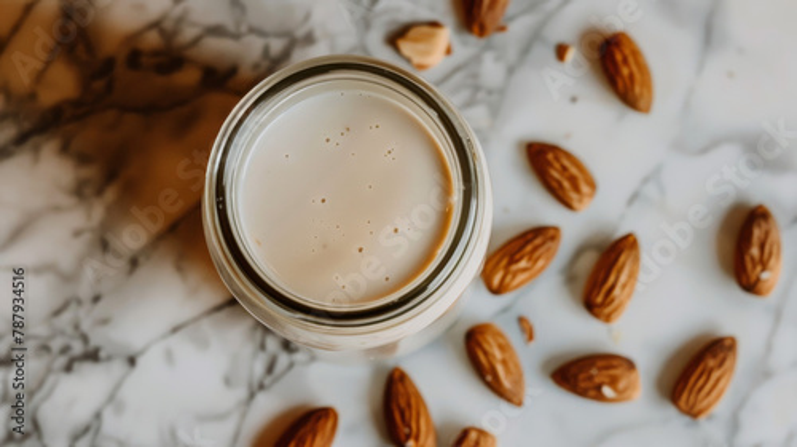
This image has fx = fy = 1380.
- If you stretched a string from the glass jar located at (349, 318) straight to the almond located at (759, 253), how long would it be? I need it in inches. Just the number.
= 5.3
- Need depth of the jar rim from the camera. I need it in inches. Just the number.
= 13.9
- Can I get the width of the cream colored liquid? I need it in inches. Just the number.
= 2.2
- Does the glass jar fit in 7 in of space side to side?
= Yes
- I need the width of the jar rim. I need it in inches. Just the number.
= 2.9
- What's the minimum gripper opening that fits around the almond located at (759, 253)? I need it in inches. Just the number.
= 0.5
